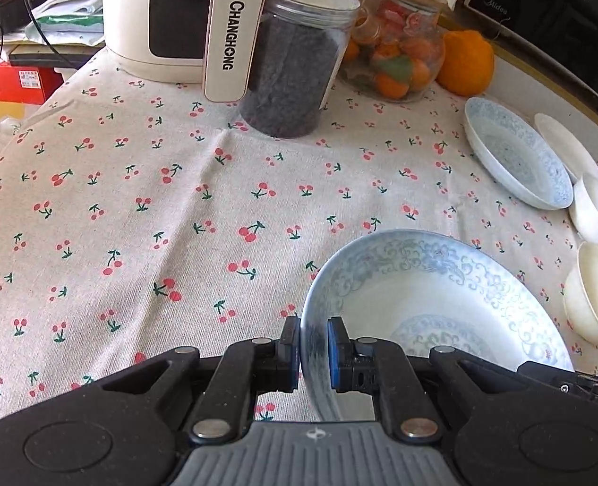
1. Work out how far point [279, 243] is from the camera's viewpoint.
223 millimetres from the camera.
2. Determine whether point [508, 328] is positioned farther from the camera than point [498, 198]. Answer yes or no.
no
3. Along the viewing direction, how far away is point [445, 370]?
The depth is 82 millimetres.
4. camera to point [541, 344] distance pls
172 millimetres from the camera.
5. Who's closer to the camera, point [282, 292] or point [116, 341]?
Point [116, 341] is closer to the camera.
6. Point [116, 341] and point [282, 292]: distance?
Approximately 100 millimetres.
